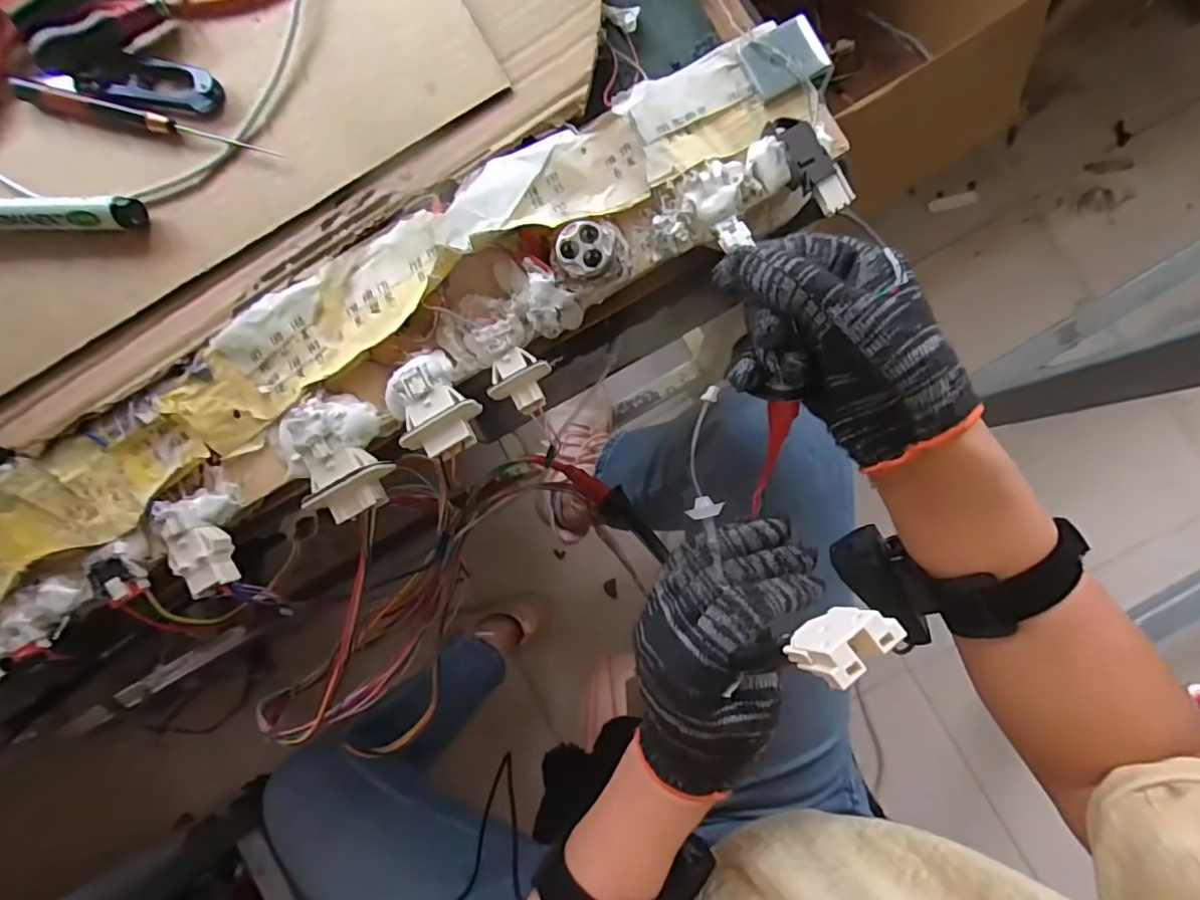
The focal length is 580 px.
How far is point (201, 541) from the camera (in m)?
0.284
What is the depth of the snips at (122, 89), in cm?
31.8
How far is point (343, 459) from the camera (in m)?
0.276
